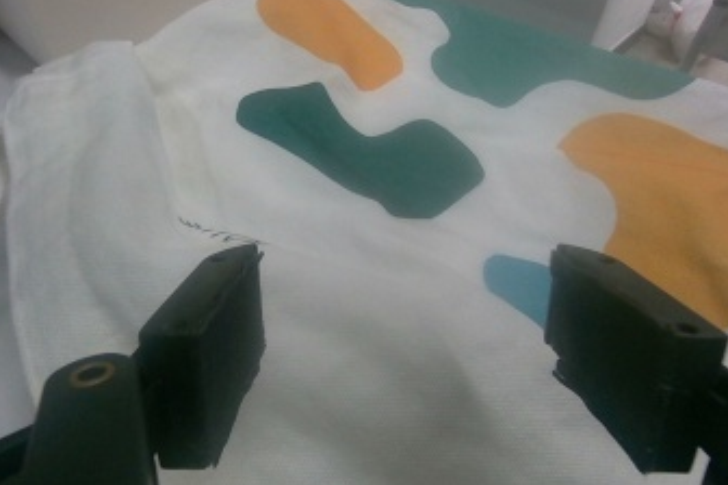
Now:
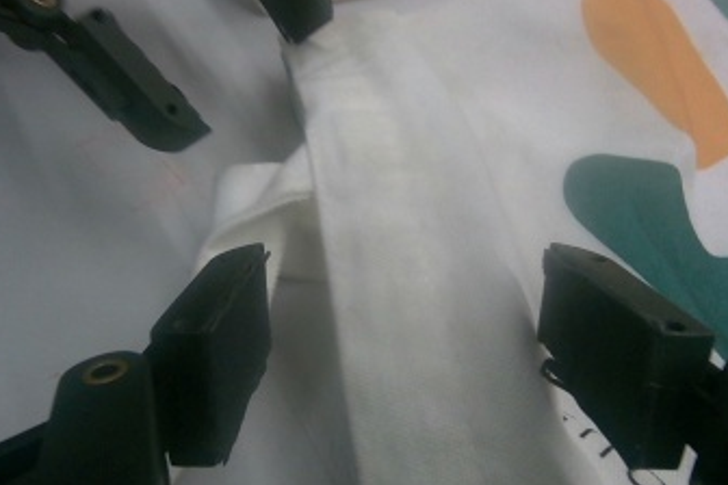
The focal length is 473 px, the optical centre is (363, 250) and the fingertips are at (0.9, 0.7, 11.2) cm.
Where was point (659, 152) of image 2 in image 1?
[311, 78]
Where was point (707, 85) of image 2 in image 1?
[374, 40]
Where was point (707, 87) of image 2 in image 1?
[374, 41]
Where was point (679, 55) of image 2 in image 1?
[346, 24]
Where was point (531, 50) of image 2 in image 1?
[226, 41]
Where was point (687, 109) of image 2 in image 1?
[353, 56]
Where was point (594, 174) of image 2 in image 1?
[260, 100]
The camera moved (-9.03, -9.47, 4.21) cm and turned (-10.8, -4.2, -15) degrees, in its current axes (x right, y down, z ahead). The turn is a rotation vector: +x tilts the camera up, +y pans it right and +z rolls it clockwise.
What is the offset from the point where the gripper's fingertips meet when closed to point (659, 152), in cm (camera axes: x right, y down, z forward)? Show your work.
Same point in image 1: (311, 78)
Lens distortion: small
Without the rotation = (311, 78) rotated by (10.8, 4.2, 15) degrees = (405, -34)
Parallax in x = 405 - 659 = -254 px
Pixels from centre = 405 - 363 = 42 px
Depth = (focal length * move right - pixels from centre * move ahead) / parallax = (473 * (-9.03) - 42 * 4.21) / (-254) = (-4271.19 - 176.82) / (-254) = -4448.01 / (-254) = 17.5 cm
Right of the camera ~ 11.1 cm
Down from the camera ~ -3.7 cm
From the fingertips = (right, down, depth) - fingertips = (11.1, -3.7, 17.5) - (0.9, 0.7, 11.2) = (10.2, -4.4, 6.3) cm
Is that point where the fingertips would close? no
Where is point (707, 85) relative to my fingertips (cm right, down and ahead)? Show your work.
Same point in image 1: (374, 40)
Lens distortion: small
Without the rotation = (374, 40) rotated by (10.8, 4.2, 15) degrees = (485, -63)
Parallax in x = 485 - 707 = -222 px
Pixels from centre = 485 - 363 = 122 px
Depth = (focal length * move right - pixels from centre * move ahead) / parallax = (473 * (-9.03) - 122 * 4.21) / (-222) = (-4271.19 - 513.62) / (-222) = -4784.81 / (-222) = 21.6 cm
Right of the camera ~ 15.9 cm
Down from the camera ~ -7.6 cm
From the fingertips = (right, down, depth) - fingertips = (15.9, -7.6, 21.6) - (0.9, 0.7, 11.2) = (15.0, -8.3, 10.4) cm
Is that point where the fingertips would close? no
